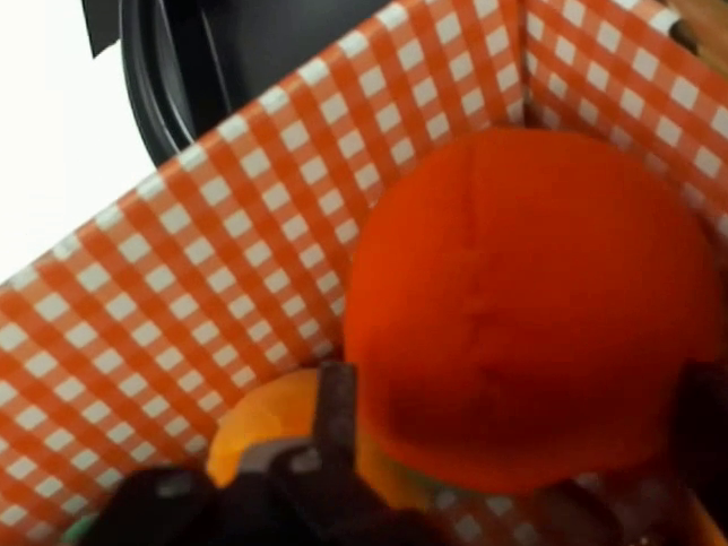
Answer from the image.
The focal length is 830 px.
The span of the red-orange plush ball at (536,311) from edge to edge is 7.7 centimetres.
